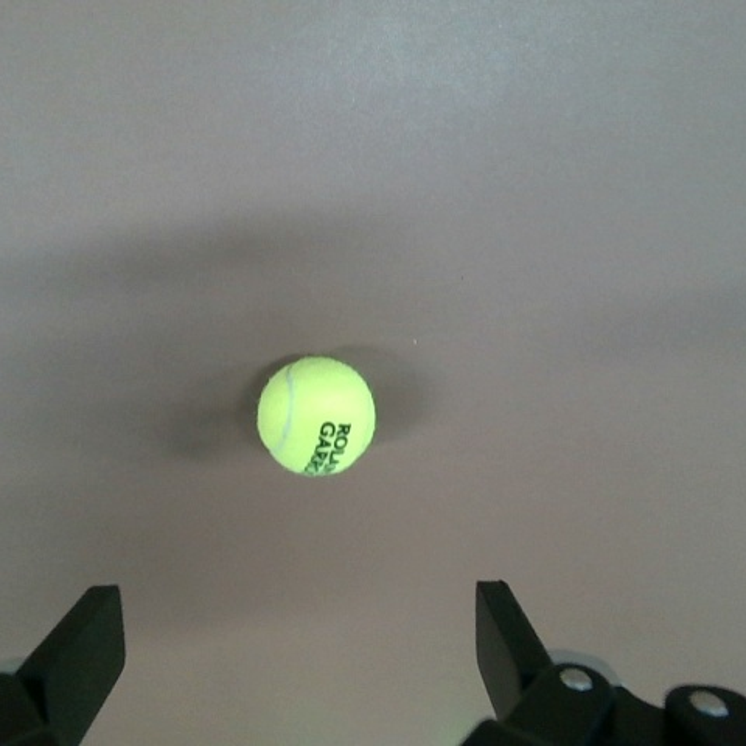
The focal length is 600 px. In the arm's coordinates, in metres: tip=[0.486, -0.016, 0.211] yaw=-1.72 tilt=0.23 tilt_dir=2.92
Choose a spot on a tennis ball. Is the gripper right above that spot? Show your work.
Tennis ball: at (316, 415)
Spot straight below the gripper: (320, 375)
Offset right in the image ≈ -0.002 m
Offset up in the image ≈ -0.018 m
Image right, in the arm's axes = (cos(yaw), sin(yaw)) = (cos(-1.72), sin(-1.72)) = (-0.149, -0.989)
Image up, in the arm's axes = (-sin(yaw), cos(yaw)) = (0.989, -0.149)
Move = offset right × image right + offset up × image up = -0.002 × (-0.149, -0.989) + (-0.018) × (0.989, -0.149) = (-0.018, 0.005) m
Target = tip + move = (0.486, -0.016) + (-0.018, 0.005) = (0.468, -0.011) m
Length of the move = √((-0.018)² + 0.005²) = 0.019 m
Lined up (within 0.02 m)? 0.019 < 0.02, so yes
